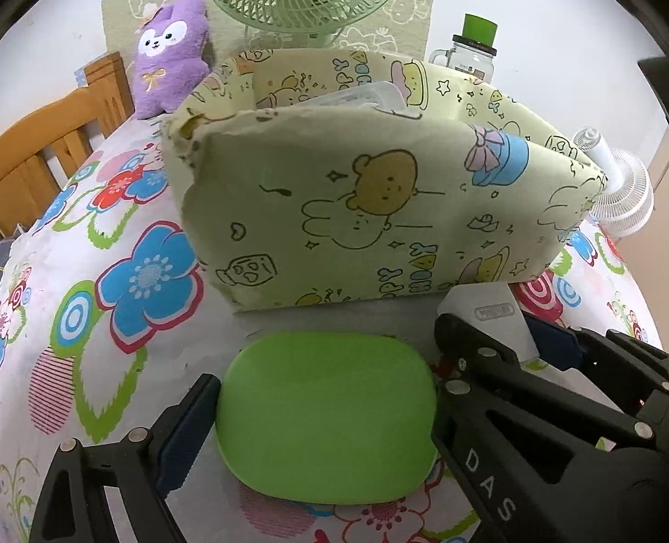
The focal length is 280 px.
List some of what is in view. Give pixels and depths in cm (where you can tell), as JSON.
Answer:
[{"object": "purple plush", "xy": [169, 50]}, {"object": "wooden chair", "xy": [27, 163]}, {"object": "flat green case", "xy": [323, 413], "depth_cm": 9.3}, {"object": "green fan", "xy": [304, 5]}, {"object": "pale yellow cartoon-print box", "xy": [369, 219], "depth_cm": 8.9}]

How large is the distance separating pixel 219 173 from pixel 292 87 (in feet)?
0.50

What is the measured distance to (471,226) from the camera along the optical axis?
9.9 cm

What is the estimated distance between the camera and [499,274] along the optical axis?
0.450 ft

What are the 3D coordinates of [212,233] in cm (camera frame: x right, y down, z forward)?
(-3.9, -1.3, 8.3)

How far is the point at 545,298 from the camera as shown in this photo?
156 millimetres

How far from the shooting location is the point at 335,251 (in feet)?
0.33

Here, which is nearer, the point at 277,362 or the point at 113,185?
the point at 277,362

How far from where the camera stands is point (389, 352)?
0.365 feet

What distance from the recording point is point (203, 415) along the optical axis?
0.08 meters

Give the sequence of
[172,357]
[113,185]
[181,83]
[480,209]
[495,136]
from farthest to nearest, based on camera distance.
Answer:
[181,83] > [113,185] > [172,357] > [480,209] > [495,136]

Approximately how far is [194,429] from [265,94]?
0.21 meters

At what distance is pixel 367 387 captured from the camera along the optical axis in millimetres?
101

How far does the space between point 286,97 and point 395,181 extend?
5.96 inches

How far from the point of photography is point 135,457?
1.96 inches

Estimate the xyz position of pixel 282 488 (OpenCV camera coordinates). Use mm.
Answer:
(-19, 80, 79)

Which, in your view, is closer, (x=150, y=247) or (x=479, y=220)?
(x=479, y=220)

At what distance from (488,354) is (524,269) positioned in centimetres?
8.7
